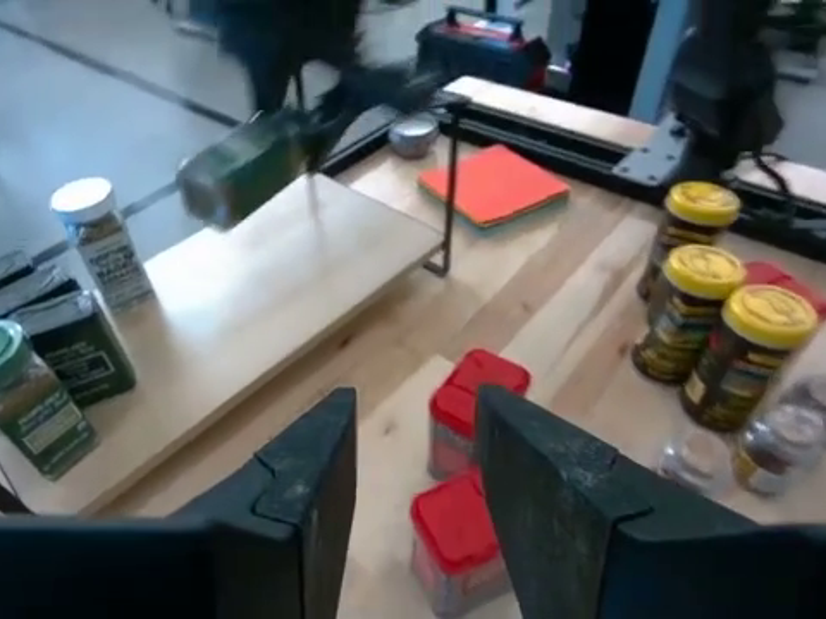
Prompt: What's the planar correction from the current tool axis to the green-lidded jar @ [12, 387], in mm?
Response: Go 212 millimeters to the left and 95 millimeters down.

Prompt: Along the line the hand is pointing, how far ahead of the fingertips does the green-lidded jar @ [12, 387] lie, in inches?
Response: 7.5 inches in the pointing direction.

